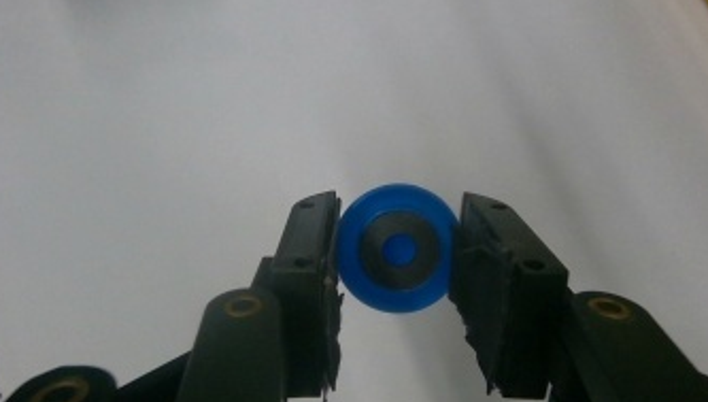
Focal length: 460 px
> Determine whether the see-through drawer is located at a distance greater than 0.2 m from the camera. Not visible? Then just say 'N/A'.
N/A
